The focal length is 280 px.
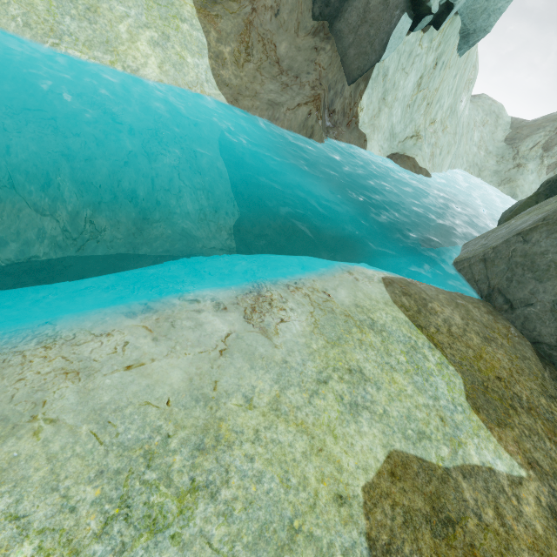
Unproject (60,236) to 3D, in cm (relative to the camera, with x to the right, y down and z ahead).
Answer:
(-920, -178, 1176)

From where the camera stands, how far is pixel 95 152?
456 inches

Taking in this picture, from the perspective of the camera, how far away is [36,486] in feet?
9.39

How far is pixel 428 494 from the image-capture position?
14.6 ft

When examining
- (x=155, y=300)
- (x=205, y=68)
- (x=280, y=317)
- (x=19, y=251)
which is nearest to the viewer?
(x=155, y=300)

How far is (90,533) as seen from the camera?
9.17ft

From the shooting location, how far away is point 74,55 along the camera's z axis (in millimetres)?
11602

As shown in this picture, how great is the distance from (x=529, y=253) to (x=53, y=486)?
1314 cm

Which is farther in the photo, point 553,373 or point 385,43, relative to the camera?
point 385,43

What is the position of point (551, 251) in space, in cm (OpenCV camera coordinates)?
(887, -86, 905)

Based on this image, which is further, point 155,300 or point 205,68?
point 205,68

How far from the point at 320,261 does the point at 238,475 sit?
6.16 meters

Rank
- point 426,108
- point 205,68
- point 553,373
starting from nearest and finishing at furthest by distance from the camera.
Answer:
1. point 553,373
2. point 205,68
3. point 426,108

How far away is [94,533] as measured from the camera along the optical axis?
110 inches

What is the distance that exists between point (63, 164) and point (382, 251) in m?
17.5

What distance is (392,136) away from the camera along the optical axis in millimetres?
21844

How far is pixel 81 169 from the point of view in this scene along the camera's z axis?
11438 mm

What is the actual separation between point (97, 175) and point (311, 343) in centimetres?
1172

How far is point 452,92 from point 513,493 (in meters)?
29.0

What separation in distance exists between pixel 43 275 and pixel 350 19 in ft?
68.7

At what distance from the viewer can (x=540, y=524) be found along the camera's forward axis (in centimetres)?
484

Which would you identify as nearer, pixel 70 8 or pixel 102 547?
pixel 102 547

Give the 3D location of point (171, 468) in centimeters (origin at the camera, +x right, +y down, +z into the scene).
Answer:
(-130, 233, 341)
